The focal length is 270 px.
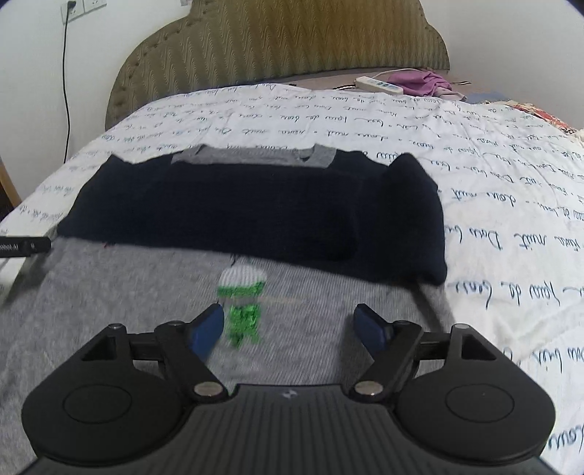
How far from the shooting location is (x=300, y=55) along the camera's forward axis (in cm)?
98.0

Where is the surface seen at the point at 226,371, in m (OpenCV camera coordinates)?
(-0.037, 0.072, 0.140)

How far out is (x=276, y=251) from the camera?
0.668 ft

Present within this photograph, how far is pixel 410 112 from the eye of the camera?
0.463 m

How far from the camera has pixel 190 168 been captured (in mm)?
283

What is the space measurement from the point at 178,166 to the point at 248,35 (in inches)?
35.21

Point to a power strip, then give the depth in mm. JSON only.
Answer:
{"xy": [379, 84], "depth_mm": 773}

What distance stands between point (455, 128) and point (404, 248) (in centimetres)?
39.5

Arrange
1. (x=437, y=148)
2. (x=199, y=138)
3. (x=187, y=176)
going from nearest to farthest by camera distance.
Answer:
(x=187, y=176) < (x=437, y=148) < (x=199, y=138)

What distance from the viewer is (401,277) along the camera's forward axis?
0.573ft

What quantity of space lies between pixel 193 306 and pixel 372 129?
0.371 metres

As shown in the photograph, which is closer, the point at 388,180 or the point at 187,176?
the point at 388,180

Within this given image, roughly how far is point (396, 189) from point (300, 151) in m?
0.159

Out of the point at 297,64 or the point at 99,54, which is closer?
the point at 99,54

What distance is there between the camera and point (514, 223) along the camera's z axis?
21.5 cm

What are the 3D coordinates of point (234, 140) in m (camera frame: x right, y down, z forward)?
(-0.086, -0.162, 0.395)

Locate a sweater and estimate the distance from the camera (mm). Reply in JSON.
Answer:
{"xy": [255, 219], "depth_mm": 216}

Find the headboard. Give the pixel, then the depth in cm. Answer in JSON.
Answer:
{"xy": [277, 44], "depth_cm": 89.7}

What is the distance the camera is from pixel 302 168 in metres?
0.260

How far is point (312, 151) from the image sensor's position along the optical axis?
33.3cm

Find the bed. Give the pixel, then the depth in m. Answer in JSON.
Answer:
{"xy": [474, 204], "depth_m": 0.241}
